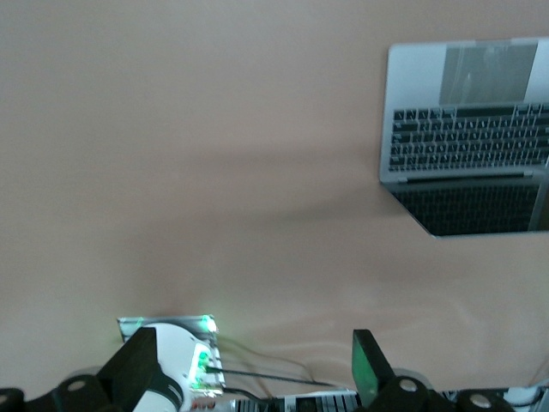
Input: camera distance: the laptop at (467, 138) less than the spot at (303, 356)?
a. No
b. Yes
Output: b. Yes
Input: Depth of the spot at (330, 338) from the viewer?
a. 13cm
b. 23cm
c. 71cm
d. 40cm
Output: c. 71cm
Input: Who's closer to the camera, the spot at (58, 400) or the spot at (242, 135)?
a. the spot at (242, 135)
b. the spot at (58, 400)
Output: b. the spot at (58, 400)
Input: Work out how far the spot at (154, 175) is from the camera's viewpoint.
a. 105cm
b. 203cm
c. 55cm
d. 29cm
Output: c. 55cm
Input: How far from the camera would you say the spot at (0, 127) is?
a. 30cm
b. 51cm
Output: b. 51cm
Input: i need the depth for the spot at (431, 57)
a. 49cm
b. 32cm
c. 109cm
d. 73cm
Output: a. 49cm
